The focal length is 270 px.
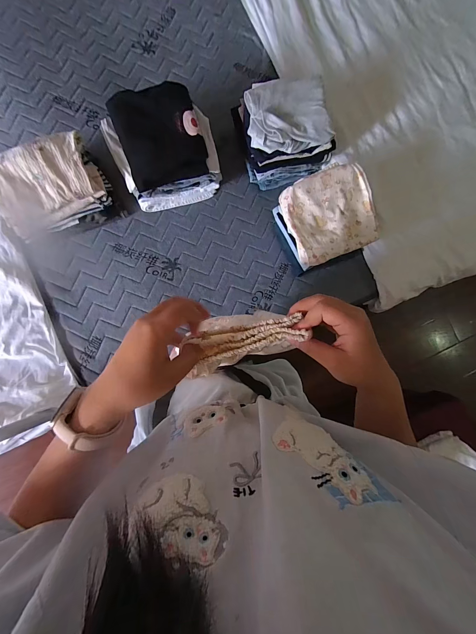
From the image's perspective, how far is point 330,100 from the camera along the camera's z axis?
0.98 metres

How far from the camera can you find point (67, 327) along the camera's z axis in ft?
2.55

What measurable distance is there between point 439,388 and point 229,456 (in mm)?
1963

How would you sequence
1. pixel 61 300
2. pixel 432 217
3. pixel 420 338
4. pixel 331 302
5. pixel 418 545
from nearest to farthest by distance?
1. pixel 418 545
2. pixel 331 302
3. pixel 61 300
4. pixel 432 217
5. pixel 420 338

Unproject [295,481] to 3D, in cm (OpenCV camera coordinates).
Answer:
(4.2, 12.0, 19.9)

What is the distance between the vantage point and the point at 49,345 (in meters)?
0.78

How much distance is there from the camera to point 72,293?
0.79 m

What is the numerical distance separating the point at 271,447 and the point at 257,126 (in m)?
0.80

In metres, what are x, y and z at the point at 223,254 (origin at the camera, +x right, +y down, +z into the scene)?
(-0.047, -0.196, 0.850)

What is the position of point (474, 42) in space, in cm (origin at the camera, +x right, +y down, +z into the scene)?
(93.7, -108.7, 107.9)

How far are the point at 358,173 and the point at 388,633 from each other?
85.1 cm

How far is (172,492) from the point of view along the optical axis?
20.5 cm

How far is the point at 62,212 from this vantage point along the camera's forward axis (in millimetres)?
699

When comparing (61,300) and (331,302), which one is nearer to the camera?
(331,302)

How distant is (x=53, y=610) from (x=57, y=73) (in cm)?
128.2

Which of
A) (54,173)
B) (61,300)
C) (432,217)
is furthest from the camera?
(432,217)

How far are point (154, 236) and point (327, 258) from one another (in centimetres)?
51.8

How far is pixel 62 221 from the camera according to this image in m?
0.72

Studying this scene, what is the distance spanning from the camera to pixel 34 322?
79.1 centimetres

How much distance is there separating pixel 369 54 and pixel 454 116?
0.39 meters

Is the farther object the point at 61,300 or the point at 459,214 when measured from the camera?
the point at 459,214

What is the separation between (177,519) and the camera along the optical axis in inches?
7.52

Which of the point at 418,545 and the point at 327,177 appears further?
the point at 327,177
